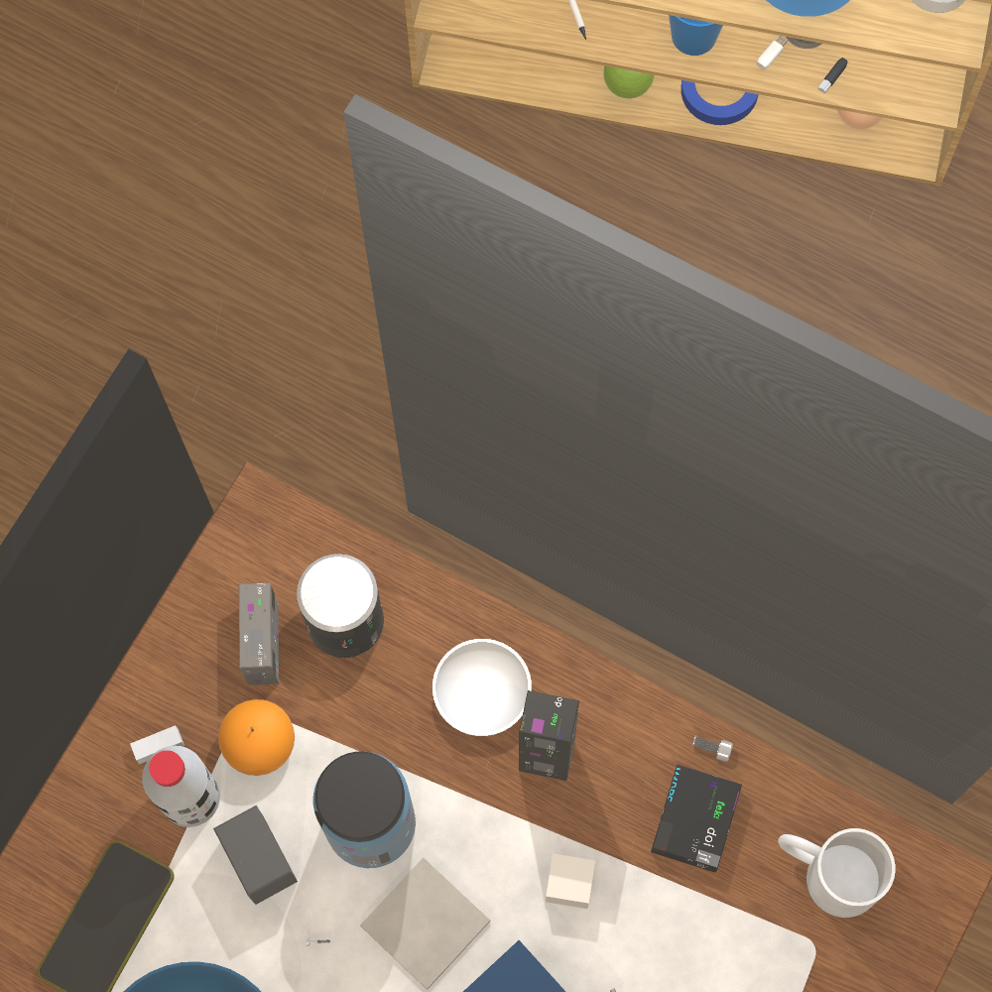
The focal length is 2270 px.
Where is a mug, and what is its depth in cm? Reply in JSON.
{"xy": [844, 870], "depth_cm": 210.4}
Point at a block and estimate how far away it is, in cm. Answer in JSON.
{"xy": [156, 743], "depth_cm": 213.1}
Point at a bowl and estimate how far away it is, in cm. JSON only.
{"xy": [481, 686], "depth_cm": 216.0}
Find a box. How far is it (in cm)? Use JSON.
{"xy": [696, 818], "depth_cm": 209.6}
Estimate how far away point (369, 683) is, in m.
2.166
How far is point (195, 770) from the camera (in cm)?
202.2
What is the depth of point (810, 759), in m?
3.044
